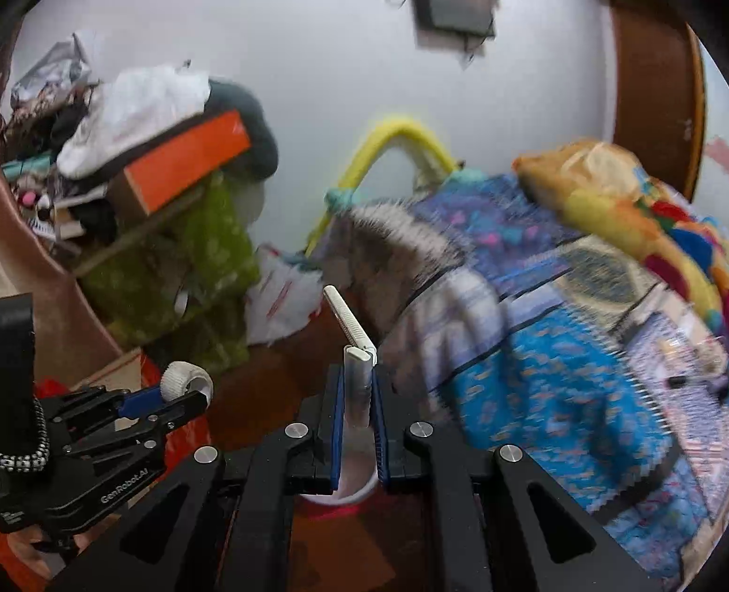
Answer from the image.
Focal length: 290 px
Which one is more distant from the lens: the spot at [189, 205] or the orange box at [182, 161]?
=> The spot at [189, 205]
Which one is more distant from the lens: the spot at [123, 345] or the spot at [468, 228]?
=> The spot at [123, 345]
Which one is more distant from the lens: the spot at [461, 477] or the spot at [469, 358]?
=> The spot at [469, 358]
